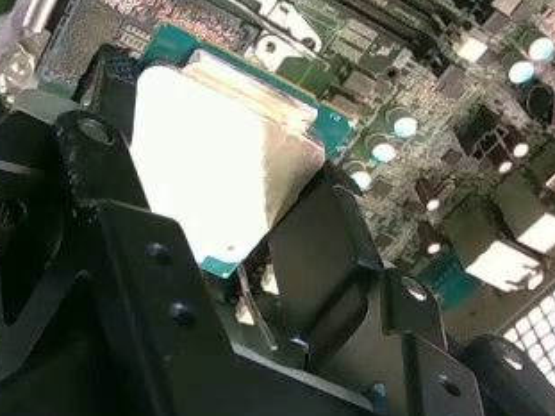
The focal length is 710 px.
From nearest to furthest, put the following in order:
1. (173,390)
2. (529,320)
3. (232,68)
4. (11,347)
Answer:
(173,390), (11,347), (232,68), (529,320)

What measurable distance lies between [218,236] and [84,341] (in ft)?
0.271

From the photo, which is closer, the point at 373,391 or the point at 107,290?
the point at 107,290

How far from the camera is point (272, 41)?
234mm

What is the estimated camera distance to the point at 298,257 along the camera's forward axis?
14.5 centimetres

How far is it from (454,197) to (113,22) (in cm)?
14.6

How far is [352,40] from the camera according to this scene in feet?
0.790

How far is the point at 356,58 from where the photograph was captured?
0.245 metres

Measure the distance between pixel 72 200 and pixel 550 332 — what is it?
0.214 meters

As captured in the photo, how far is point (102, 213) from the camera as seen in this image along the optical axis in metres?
0.086

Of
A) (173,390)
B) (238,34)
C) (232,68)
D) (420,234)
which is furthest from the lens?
(420,234)

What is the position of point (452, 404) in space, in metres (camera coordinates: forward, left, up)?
(0.094, -0.022, -0.025)

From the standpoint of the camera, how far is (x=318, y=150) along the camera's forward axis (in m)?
0.147

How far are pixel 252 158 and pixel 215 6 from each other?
0.097m

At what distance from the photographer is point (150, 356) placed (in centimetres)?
7.0

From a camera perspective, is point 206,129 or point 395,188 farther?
point 395,188

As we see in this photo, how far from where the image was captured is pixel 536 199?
265 millimetres

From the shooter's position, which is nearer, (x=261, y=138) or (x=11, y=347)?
(x=11, y=347)

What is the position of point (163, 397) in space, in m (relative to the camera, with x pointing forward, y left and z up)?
(0.066, 0.011, -0.018)

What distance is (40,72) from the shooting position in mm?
230

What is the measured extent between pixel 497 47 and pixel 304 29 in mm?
65

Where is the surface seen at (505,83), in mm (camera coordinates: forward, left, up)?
(257, -78, 43)

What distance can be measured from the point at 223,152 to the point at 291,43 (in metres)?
0.103
